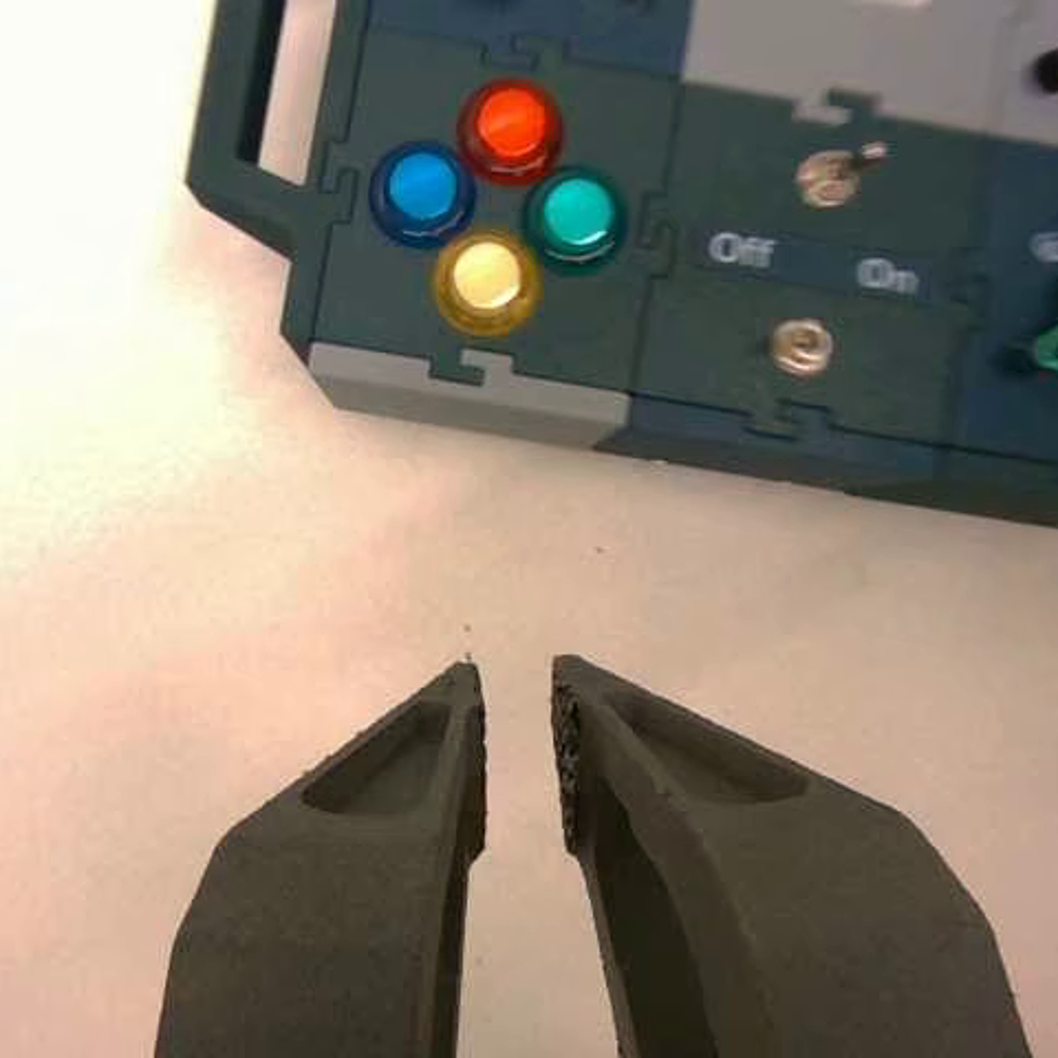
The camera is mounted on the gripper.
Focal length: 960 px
The estimated width of the red button at pixel column 512, row 115 is 3.0 cm.
To grasp the blue button at pixel column 419, row 177, the gripper must open about 3.1 cm.
